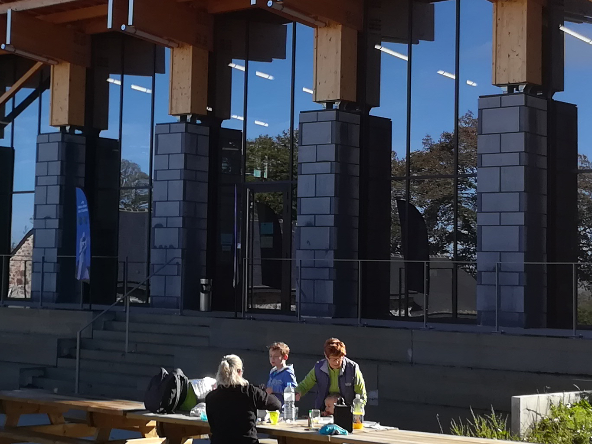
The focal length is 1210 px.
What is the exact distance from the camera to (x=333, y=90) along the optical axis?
1953 cm

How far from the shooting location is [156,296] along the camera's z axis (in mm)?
20928

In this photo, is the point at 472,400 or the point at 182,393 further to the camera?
the point at 472,400

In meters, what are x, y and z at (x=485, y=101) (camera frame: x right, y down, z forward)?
(2.75, -1.78, 18.20)

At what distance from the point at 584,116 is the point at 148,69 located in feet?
28.2

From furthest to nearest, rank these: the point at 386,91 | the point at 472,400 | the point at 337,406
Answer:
the point at 386,91
the point at 472,400
the point at 337,406

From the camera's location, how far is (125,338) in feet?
56.9

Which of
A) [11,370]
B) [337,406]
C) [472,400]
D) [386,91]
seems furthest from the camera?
[386,91]

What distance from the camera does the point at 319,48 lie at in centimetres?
1975

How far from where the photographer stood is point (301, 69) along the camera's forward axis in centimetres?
2150

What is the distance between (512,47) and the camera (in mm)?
18086

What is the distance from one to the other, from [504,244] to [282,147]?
5.15 meters

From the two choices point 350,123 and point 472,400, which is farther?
point 350,123

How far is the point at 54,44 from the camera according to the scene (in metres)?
22.4

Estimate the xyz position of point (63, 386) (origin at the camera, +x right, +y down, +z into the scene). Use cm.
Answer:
(-325, 232, 1682)

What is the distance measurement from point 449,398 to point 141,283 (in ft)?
30.1

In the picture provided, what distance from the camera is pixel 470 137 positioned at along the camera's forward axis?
19631 mm

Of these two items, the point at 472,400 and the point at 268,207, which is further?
the point at 268,207

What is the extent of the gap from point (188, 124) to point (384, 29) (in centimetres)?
376

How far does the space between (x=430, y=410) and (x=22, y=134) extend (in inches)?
523

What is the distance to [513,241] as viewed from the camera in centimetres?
1768

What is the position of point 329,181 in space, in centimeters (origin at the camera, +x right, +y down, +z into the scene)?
(51, -64, 1928)

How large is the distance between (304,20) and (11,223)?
28.2 ft
